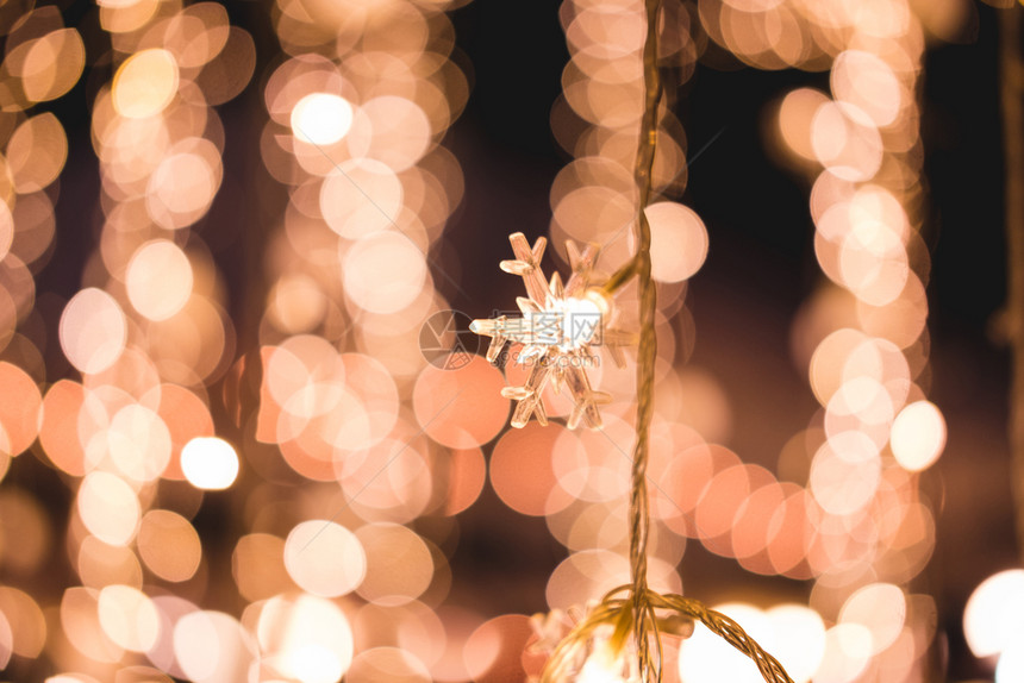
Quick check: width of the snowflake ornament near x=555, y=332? 4.2 cm.
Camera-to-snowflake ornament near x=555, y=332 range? 16.4 cm.
